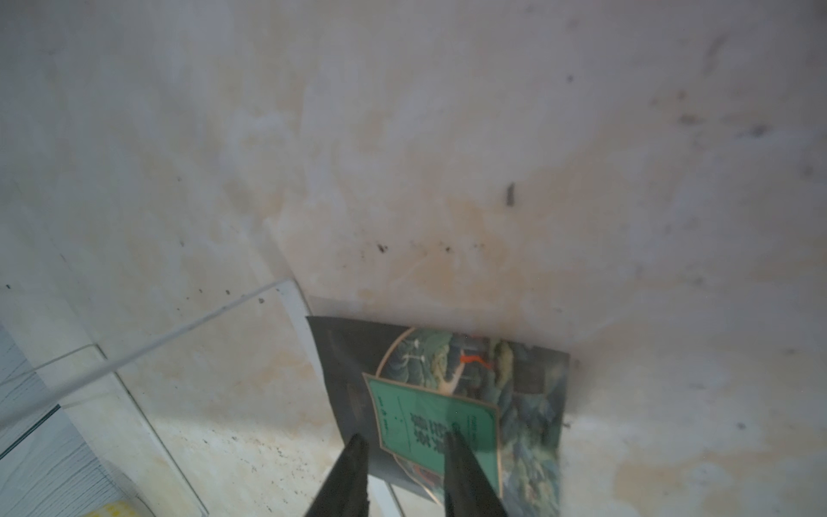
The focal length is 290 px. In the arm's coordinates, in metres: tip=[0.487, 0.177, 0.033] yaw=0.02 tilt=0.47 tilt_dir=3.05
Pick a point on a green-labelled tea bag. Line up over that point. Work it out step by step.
Green-labelled tea bag: at (470, 393)
Spot straight below the gripper: (427, 407)
Error right in the image ~ 0.015 m
Error up in the image ~ 0.013 m
Image right, in the arm's axes = (cos(yaw), sin(yaw)) = (cos(0.02), sin(0.02)) = (1.000, 0.020)
Image up, in the arm's axes = (-sin(yaw), cos(yaw)) = (-0.020, 1.000)
Move = error right * image right + error up * image up = 0.015 * (1.000, 0.020) + 0.013 * (-0.020, 1.000) = (0.015, 0.013) m
Goal = tip + move = (0.487, 0.177) + (0.015, 0.013) = (0.502, 0.190) m
Distance to move = sqrt(0.015**2 + 0.013**2) = 0.01985 m
Lined up before the move (within 0.02 m)? 0.01985 < 0.02, so yes
